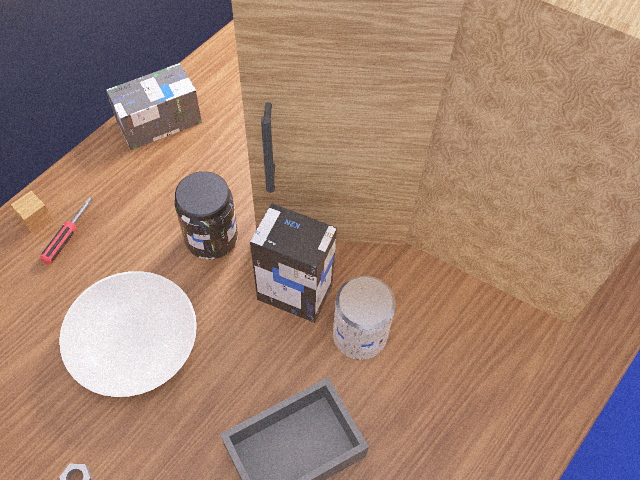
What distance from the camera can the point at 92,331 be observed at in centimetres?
97.4

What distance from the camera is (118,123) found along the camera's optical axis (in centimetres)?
114.4

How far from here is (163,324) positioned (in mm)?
986

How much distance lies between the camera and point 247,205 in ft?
3.58

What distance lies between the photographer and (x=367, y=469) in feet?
2.95

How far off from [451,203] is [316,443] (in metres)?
0.35

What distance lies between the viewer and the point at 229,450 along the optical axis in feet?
2.82

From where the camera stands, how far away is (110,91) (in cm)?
109.5

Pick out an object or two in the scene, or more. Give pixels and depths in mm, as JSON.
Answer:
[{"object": "box", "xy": [155, 106], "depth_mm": 1085}]

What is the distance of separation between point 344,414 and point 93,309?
370mm

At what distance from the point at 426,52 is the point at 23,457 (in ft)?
2.23

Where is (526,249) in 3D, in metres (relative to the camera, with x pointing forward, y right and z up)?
(0.921, 0.263, -0.012)

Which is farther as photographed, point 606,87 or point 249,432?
point 249,432

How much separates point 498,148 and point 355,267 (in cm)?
31.2

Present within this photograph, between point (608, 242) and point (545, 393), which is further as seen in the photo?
point (545, 393)

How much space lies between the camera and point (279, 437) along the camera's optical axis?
2.996 ft

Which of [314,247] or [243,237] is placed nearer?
[314,247]

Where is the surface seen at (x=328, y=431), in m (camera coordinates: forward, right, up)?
(0.918, 0.011, -0.243)
